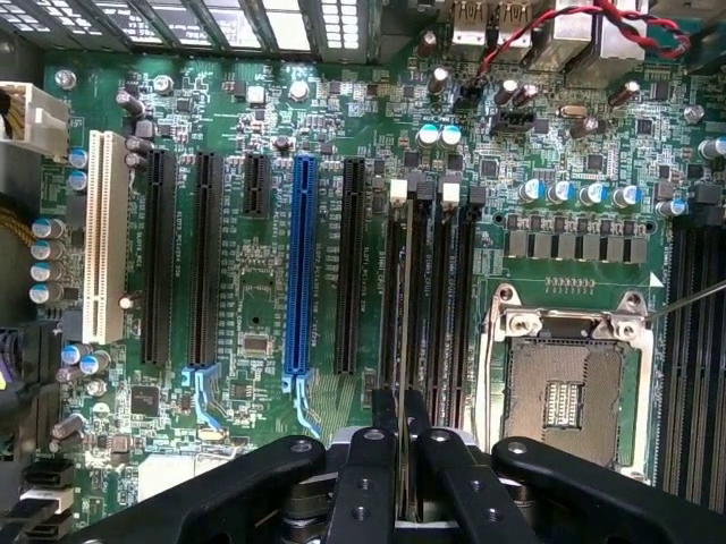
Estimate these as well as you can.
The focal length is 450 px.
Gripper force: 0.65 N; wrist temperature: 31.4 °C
Guess how far the empty processor socket located at (567, 385) is from the lens. No need to be exact. Answer: 19 cm.
Please verify whether the lens is less than 8 cm from the spot located at (404, 340). Answer: No.
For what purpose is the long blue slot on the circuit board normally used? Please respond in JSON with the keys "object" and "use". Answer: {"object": "long blue slot", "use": "connecting an expansion card to the computer"}
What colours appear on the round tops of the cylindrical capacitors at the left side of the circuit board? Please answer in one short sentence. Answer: The round tops are marked in blue and silvery white.
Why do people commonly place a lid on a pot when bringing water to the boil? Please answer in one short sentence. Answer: A lid retains heat, so the water boils sooner.
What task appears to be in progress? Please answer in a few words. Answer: Computer hardware assembly
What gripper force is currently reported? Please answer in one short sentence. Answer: The reported gripper force is 0.65 N.
